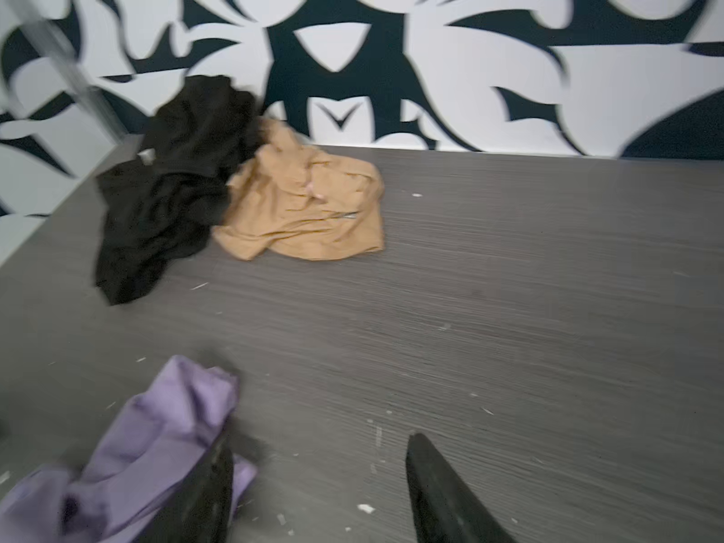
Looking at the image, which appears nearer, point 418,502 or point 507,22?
point 418,502

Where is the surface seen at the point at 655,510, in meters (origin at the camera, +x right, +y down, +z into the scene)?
(0.231, 0.178, 0.273)

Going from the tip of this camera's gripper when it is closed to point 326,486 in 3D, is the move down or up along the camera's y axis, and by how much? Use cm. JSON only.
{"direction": "down", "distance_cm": 14.1}

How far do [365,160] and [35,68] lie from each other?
708 millimetres

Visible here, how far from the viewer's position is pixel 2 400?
344mm

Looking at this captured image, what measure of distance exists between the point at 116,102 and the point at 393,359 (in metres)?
0.830

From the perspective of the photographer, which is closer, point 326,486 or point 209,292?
point 326,486

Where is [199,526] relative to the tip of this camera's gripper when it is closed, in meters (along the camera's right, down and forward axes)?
(-0.023, 0.002, -0.030)

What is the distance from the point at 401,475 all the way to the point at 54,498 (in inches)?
12.57

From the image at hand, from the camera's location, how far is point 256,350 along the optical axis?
0.363 metres

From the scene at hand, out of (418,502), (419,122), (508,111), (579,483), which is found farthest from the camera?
(419,122)

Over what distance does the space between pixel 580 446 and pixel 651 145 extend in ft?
1.451

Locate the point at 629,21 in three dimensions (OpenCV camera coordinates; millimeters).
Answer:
(313, -278, 412)

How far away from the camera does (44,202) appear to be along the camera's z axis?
0.589m

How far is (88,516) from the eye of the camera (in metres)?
0.247

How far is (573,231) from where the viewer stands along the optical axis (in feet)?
1.430

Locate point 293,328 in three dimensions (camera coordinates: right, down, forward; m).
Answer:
(-0.090, 0.069, 0.377)

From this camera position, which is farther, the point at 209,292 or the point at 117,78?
the point at 117,78

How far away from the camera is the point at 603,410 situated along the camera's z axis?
314 millimetres

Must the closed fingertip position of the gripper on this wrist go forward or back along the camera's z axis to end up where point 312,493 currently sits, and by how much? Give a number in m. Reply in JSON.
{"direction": "forward", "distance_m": 0.190}

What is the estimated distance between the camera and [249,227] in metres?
0.465

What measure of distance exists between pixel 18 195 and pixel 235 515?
749 mm

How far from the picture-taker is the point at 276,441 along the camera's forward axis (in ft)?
1.012

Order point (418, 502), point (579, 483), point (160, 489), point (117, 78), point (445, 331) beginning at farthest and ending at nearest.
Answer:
point (117, 78), point (445, 331), point (579, 483), point (160, 489), point (418, 502)

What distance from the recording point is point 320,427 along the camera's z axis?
1.031 feet

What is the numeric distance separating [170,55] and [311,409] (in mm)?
660

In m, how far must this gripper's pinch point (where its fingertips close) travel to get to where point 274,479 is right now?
0.254
